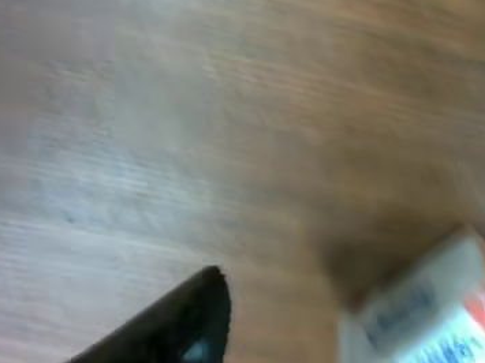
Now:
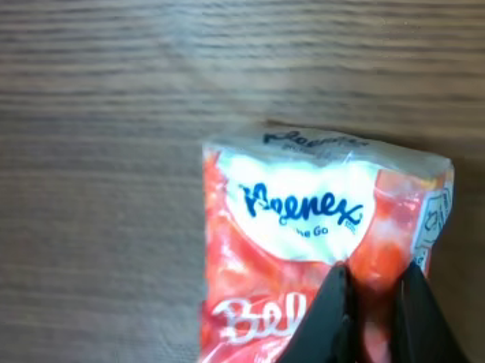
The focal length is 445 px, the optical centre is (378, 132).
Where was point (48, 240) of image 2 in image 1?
[45, 90]
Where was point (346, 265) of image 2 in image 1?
moved
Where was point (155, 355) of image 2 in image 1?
[162, 222]
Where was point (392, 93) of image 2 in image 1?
[473, 15]
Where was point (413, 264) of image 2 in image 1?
on the gripper
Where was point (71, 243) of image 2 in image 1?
[76, 98]
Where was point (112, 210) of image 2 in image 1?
[135, 71]
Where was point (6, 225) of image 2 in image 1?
out of view
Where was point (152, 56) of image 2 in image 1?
out of view
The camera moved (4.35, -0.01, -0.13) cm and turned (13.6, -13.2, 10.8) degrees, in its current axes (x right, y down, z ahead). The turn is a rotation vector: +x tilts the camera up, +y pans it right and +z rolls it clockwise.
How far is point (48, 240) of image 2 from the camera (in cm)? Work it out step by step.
Match in image 1: (45, 90)
Lens distortion: small
With the camera's turn undone = (45, 90) rotated by (-13.6, 13.2, -10.8) degrees = (186, 242)
Parallax in x = 186 - 48 = 138 px
Pixels from centre = 186 - 378 = -192 px
Depth = (focal length * move right - pixels from centre * move ahead) / parallax = (445 * 4.35 - (-192) * (-0.13)) / 138 = (1935.75 - 24.96) / 138 = 1910.79 / 138 = 13.8 cm
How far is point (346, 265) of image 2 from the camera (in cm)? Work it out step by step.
Match in image 1: it moved, so can't triangulate
Depth by eye ≈ 9.0 cm
